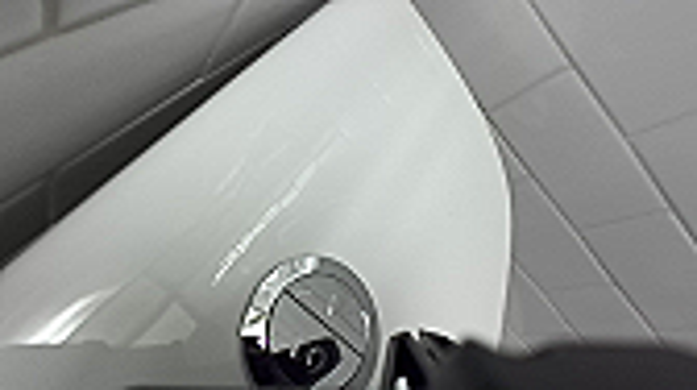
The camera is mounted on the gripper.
Prompt: Distance of the surface at 483,72 from the lens? No need to be exact.
Response: I'd estimate 13 inches.

Prompt: Does the surface at 470,22 lie beyond 20 inches of the camera? Yes or no?
Response: No

Prompt: If you measured straight from the surface at 483,72 to the surface at 587,97 with a ruler, what would you get? No need to be exact.
Response: Around 3 inches, point to point.

Prompt: I want to know how far the surface at 636,138 is from the camera. No need to be exact.
Response: Somewhere near 12 inches.

Prompt: depth from camera for the surface at 562,172
No need to be exact.
Response: I'd estimate 14 inches.

Prompt: What distance separates the surface at 640,93 from the camera? No need to be exact.
Response: Maybe 11 inches.

Prompt: Guess how far the surface at 607,180 is from the lens. No need to be exact.
Response: It's about 14 inches away.

